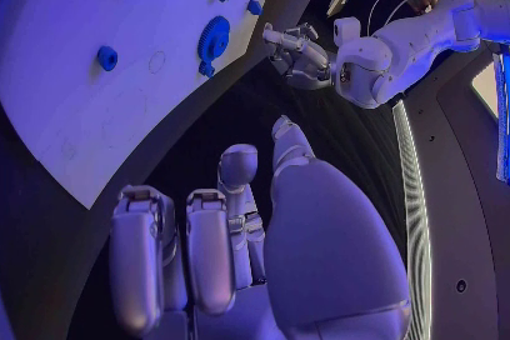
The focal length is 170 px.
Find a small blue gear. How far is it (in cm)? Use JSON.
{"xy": [214, 40], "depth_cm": 19.3}
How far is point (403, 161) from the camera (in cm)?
175.7
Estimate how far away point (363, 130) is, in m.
1.349
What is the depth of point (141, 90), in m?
0.140
